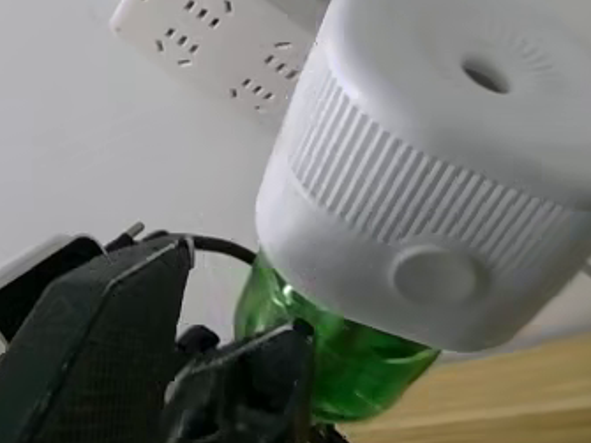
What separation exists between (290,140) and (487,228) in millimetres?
30

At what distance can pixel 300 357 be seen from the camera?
13.3cm

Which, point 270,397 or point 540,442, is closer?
point 270,397

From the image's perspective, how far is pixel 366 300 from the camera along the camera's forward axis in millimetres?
100

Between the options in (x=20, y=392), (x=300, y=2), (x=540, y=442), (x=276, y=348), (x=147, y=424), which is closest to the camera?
(x=20, y=392)

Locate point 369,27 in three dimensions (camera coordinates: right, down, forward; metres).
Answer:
(0.010, -0.026, 0.091)

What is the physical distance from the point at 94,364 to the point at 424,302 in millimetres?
46

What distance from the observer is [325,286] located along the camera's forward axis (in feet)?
0.332

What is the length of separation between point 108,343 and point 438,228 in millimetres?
42

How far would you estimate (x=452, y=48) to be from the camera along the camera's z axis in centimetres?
9.4

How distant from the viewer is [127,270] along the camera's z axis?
0.085m

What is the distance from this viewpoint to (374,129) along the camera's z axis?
0.275 ft

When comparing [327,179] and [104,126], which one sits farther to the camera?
[104,126]

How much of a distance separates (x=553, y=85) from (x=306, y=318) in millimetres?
63

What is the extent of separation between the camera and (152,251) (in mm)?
93

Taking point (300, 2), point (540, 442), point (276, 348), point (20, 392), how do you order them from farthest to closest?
point (540, 442)
point (300, 2)
point (276, 348)
point (20, 392)

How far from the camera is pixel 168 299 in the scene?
0.298 feet

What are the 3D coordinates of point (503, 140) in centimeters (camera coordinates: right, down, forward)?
(2.6, -1.0, 8.4)

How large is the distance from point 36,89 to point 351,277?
0.459 m

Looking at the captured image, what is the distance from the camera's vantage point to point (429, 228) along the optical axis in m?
0.089

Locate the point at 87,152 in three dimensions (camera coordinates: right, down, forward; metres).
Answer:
(-0.160, -0.054, 0.554)

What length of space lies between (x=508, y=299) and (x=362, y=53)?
0.132 ft

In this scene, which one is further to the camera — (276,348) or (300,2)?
(300,2)
